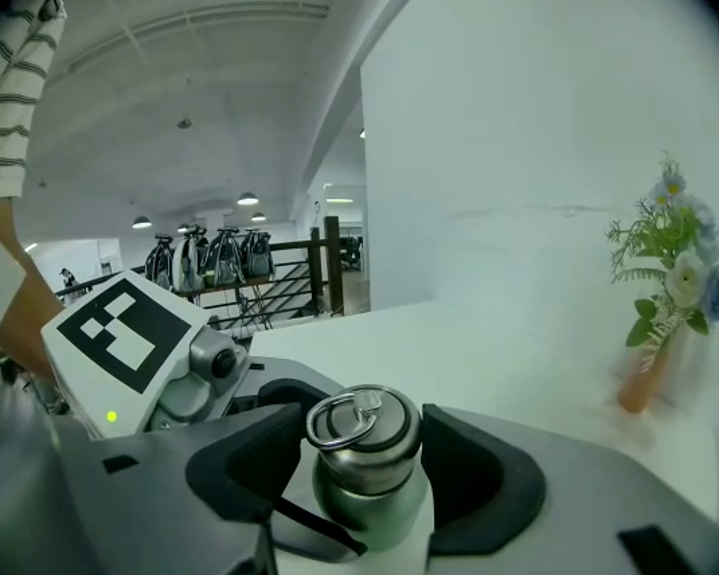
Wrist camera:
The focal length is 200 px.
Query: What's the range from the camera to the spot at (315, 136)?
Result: The camera is 2063 millimetres from the spot at (315, 136).
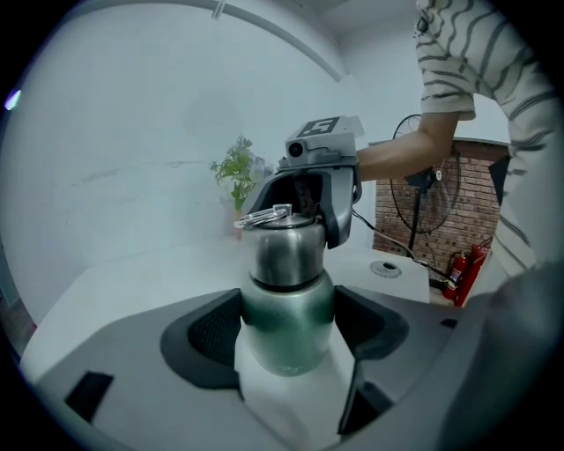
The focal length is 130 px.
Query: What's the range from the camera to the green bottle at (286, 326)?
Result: The camera is 64 millimetres from the green bottle at (286, 326).
